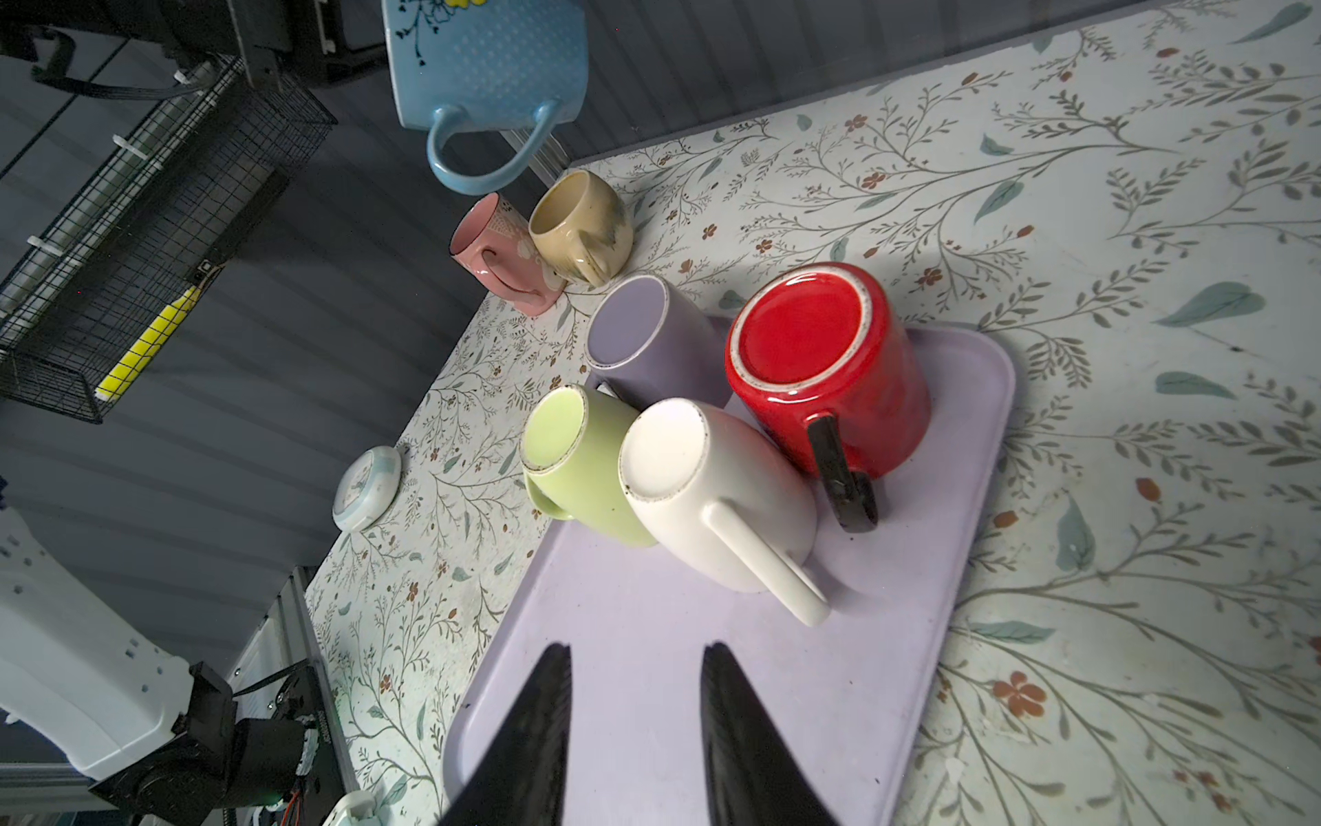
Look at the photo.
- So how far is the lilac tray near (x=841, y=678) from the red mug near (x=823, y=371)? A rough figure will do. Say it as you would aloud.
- fourteen centimetres
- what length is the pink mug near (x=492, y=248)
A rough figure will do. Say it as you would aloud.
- fourteen centimetres
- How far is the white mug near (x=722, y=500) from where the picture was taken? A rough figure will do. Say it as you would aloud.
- twenty-one centimetres
